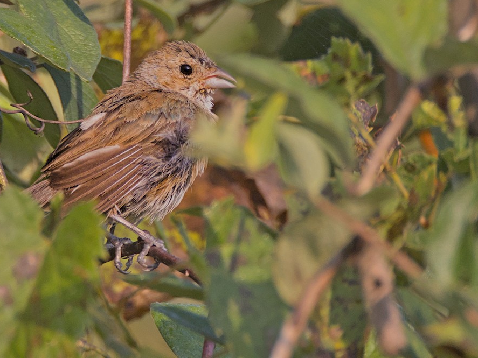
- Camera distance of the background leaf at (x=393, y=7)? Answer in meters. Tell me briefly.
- Its depth is about 0.375 m.
